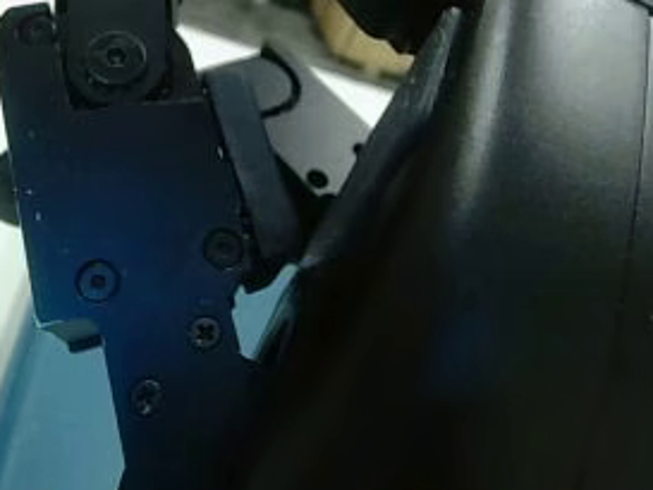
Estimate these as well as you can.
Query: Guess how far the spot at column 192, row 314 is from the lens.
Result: 7.5cm.
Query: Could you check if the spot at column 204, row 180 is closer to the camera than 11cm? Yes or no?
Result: Yes.
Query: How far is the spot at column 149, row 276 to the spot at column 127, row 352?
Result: 0.8cm.
